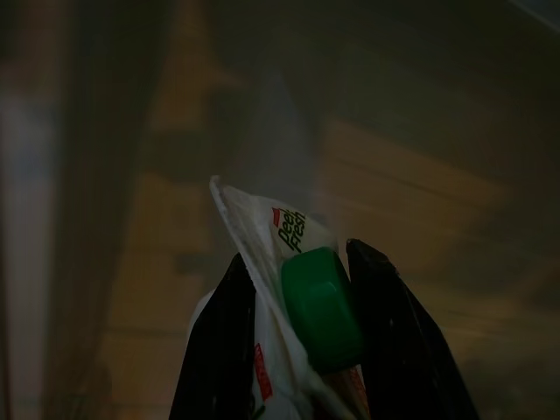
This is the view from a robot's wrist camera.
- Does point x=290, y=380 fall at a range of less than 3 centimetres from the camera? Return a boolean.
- false
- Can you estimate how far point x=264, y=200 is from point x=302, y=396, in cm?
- 5.0 centimetres
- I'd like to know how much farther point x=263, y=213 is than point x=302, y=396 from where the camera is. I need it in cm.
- 2.7 centimetres
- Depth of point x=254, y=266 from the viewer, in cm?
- 7.5 centimetres
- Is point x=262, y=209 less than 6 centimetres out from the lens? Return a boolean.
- false
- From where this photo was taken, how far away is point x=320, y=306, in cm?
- 7.3 centimetres
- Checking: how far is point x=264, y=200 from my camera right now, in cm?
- 9.8 centimetres
